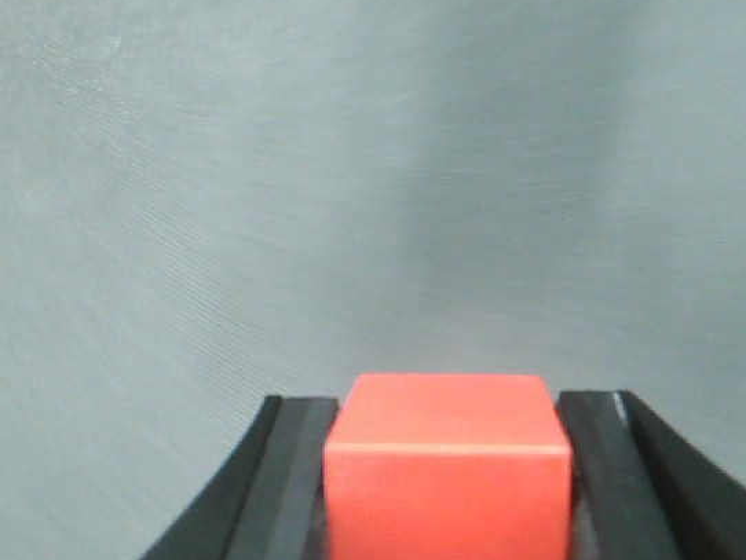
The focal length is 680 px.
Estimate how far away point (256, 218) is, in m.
0.216
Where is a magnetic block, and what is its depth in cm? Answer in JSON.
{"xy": [448, 467], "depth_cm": 9.3}
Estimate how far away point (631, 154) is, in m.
0.213
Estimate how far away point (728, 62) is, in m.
0.214
